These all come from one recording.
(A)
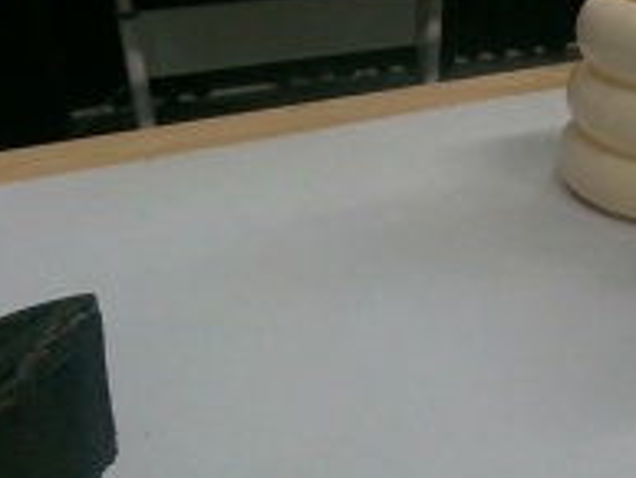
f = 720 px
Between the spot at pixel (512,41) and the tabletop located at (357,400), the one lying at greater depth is the spot at pixel (512,41).
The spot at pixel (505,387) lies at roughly 10 inches from the camera.
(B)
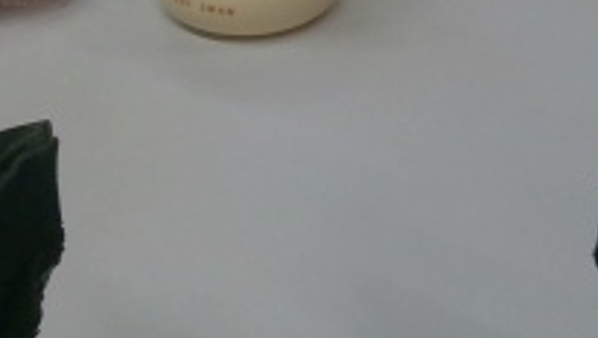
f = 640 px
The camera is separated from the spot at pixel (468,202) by 9 inches.
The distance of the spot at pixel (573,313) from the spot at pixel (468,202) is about 2 inches.
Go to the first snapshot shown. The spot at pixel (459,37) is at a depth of 94 inches.
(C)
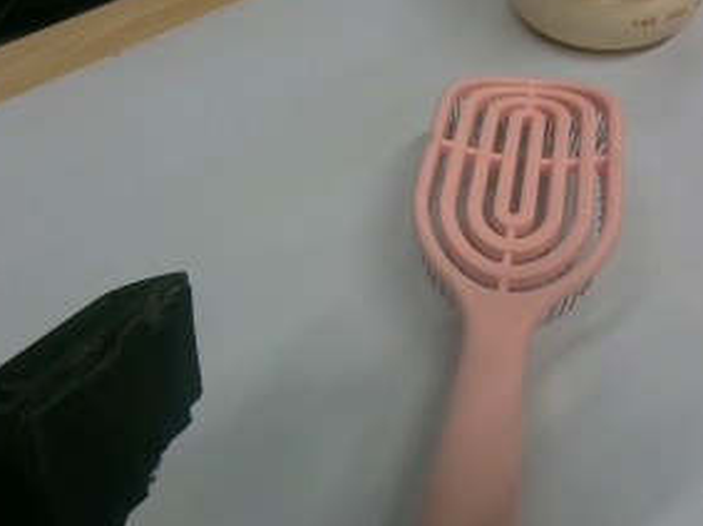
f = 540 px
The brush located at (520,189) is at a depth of 8 inches.
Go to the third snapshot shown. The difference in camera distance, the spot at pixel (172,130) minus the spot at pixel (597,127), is 3 inches.
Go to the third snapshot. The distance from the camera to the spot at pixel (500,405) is 6 inches.
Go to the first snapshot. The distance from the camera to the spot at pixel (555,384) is 10 inches.
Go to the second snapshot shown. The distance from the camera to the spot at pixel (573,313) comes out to 8 inches.
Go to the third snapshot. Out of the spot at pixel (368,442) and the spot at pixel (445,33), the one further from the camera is the spot at pixel (445,33).
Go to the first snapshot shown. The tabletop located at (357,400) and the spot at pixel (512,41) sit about 95 inches from each other.
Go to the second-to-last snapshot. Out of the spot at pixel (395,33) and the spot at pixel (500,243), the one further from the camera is the spot at pixel (395,33).
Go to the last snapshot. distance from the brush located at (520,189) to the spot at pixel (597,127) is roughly 2 inches
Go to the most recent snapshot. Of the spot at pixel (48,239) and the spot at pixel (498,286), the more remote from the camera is the spot at pixel (48,239).
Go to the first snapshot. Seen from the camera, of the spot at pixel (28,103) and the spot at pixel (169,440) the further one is the spot at pixel (28,103).
